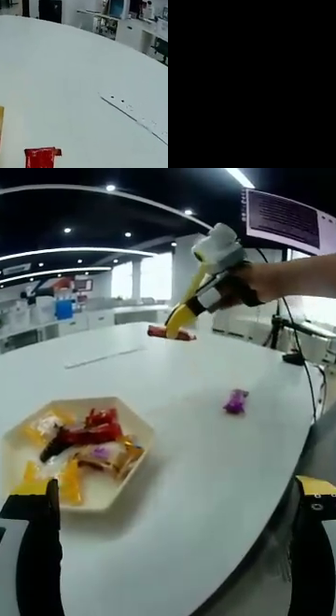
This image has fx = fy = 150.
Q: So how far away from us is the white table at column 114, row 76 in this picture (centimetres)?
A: 57 cm
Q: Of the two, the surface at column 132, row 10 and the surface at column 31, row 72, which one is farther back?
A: the surface at column 132, row 10
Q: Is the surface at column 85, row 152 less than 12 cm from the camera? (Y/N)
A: N
